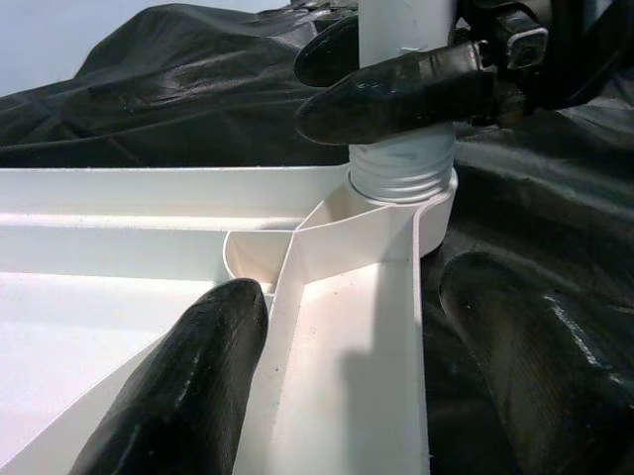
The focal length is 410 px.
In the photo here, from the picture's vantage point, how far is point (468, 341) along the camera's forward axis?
3.64 inches

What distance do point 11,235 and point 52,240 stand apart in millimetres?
19

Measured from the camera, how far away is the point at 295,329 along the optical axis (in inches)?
6.46

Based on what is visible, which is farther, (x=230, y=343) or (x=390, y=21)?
(x=390, y=21)

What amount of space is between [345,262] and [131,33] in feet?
1.458

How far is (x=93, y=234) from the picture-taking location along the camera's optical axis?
0.606ft

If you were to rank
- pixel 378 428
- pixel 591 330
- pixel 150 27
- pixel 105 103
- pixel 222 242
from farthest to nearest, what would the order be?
pixel 150 27, pixel 105 103, pixel 222 242, pixel 378 428, pixel 591 330

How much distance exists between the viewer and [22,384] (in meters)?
0.161

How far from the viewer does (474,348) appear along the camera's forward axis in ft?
0.295

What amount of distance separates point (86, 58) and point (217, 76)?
20.9 centimetres

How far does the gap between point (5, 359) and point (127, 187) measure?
96mm

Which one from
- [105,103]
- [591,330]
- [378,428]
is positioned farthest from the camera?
[105,103]

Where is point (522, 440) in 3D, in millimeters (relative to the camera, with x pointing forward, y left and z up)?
(72, -36, -36)

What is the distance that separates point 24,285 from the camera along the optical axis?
0.654ft

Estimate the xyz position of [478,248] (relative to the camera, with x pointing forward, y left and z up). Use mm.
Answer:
(195, -76, -5)

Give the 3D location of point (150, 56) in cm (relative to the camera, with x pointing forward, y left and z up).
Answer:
(41.4, 18.0, 19.1)

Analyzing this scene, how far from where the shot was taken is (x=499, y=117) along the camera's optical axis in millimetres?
152

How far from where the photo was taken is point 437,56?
0.452 ft

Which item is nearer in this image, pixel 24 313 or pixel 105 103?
pixel 24 313

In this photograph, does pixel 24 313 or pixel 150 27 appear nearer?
pixel 24 313

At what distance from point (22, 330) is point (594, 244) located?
26.7 cm

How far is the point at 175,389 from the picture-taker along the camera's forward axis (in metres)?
0.060

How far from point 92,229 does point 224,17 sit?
41.6 centimetres
